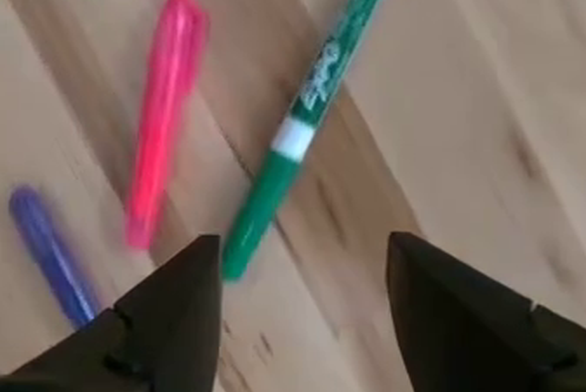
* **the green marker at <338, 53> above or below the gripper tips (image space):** above
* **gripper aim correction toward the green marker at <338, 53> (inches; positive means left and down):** [-0.6, -0.9]
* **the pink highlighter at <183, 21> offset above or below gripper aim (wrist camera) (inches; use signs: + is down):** -1.3
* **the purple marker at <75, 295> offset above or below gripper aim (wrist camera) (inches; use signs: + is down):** 2.3
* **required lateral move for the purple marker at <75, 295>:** left
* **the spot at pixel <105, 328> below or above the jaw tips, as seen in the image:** below
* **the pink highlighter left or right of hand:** left
